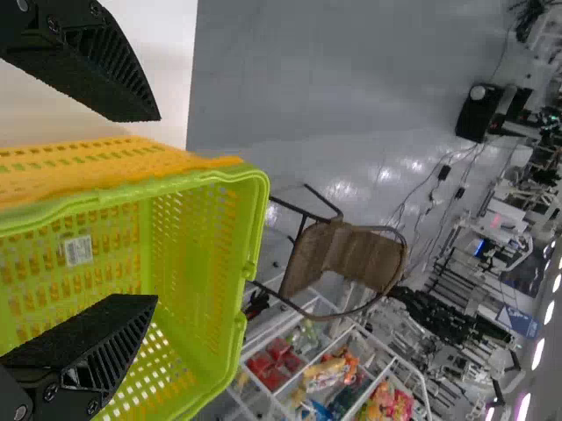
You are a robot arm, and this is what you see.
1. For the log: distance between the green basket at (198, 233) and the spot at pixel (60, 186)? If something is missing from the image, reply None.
I'd say 0.7 ft.
